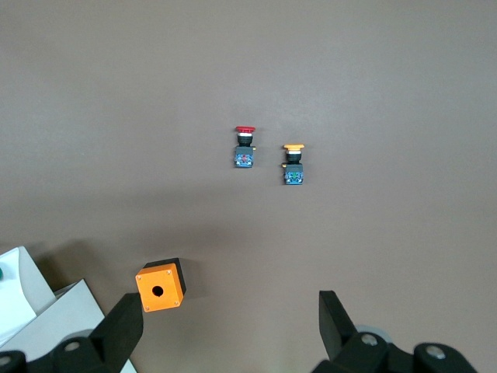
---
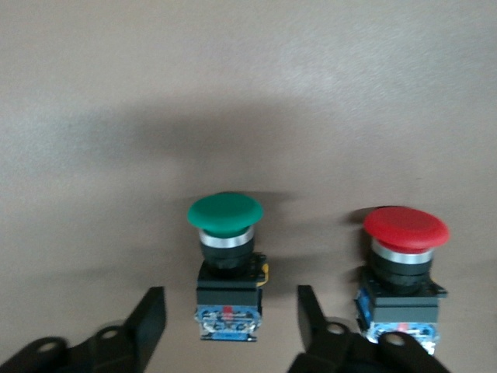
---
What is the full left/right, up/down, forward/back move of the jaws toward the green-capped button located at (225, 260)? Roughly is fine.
left: 2 mm, up: 23 mm and back: 6 mm
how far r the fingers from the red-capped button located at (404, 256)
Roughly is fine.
91 mm
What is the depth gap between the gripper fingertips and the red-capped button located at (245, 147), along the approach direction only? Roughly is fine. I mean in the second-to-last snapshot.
419 mm
